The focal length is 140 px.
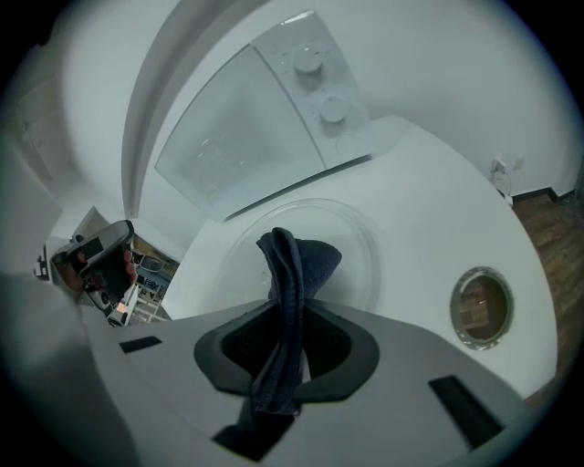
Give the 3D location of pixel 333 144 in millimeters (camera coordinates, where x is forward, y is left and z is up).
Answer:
(204, -71, 145)

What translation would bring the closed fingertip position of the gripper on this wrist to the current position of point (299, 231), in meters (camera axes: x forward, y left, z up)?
(0.106, -0.021, 0.053)

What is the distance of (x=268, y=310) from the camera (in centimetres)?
8.7

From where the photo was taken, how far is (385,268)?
115 mm

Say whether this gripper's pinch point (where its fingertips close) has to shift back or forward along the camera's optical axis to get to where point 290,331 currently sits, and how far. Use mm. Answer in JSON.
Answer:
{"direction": "back", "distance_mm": 18}

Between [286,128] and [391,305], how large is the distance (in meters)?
0.27

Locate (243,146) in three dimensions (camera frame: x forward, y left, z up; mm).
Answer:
(223, 88, 156)

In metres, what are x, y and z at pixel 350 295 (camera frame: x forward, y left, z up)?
(0.120, -0.058, -0.063)

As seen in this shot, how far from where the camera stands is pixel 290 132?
7.80 inches

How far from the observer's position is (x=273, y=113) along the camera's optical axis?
6.91 inches

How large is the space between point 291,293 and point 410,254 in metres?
0.12

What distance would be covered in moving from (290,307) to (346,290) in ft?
0.21

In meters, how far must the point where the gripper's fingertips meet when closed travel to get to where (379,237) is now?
0.12

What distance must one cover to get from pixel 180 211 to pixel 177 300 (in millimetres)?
1244

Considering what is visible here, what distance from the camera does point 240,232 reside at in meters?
0.32

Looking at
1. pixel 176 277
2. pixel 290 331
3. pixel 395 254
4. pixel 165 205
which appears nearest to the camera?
pixel 290 331

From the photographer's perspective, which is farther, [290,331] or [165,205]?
[165,205]

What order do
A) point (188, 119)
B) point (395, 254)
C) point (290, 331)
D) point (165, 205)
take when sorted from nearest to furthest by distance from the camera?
point (290, 331) < point (395, 254) < point (188, 119) < point (165, 205)

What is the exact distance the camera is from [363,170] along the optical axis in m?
0.21

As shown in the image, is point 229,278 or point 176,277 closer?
point 229,278

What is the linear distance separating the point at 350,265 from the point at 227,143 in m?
0.28

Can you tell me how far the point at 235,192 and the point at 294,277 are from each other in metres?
0.28

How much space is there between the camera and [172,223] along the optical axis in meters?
1.42

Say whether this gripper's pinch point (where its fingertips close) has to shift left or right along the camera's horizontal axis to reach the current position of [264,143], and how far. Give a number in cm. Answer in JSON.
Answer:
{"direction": "left", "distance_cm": 4.0}

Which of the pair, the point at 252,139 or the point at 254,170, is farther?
the point at 254,170

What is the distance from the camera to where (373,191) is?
0.17 m

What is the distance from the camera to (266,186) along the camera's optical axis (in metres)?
0.29
